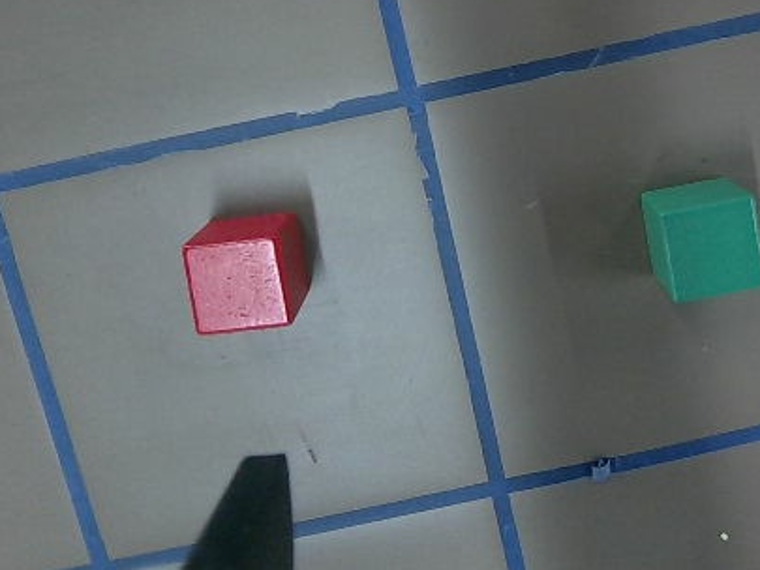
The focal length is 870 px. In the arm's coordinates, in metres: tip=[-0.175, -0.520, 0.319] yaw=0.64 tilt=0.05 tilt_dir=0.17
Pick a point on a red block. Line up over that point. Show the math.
Red block: at (244, 265)
Spot straight below the gripper: (483, 180)
Error right in the picture ≈ -0.123 m
Error up in the picture ≈ -0.032 m
Picture right, in the arm's axes = (cos(yaw), sin(yaw)) = (cos(0.64), sin(0.64)) = (0.802, 0.597)
Picture up, in the arm's axes = (-sin(yaw), cos(yaw)) = (-0.597, 0.802)
Move = error right × picture right + error up × picture up = -0.123 × (0.802, 0.597) + (-0.032) × (-0.597, 0.802) = (-0.080, -0.099) m
Target = tip + move = (-0.175, -0.520) + (-0.080, -0.099) = (-0.255, -0.619) m
Distance to move = √((-0.080)² + (-0.099)²) = 0.127 m
Lined up already (within 0.02 m)? 0.127 ≥ 0.02, so no
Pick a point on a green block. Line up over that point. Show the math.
Green block: at (704, 227)
Spot straight below the gripper: (483, 180)
Error right in the picture ≈ 0.111 m
Error up in the picture ≈ -0.019 m
Picture right, in the arm's axes = (cos(yaw), sin(yaw)) = (cos(0.64), sin(0.64)) = (0.802, 0.597)
Picture up, in the arm's axes = (-sin(yaw), cos(yaw)) = (-0.597, 0.802)
Move = error right × picture right + error up × picture up = 0.111 × (0.802, 0.597) + (-0.019) × (-0.597, 0.802) = (0.100, 0.051) m
Target = tip + move = (-0.175, -0.520) + (0.100, 0.051) = (-0.075, -0.469) m
Distance to move = √(0.100² + 0.051²) = 0.112 m
Lined up already (within 0.02 m)? 0.112 ≥ 0.02, so no
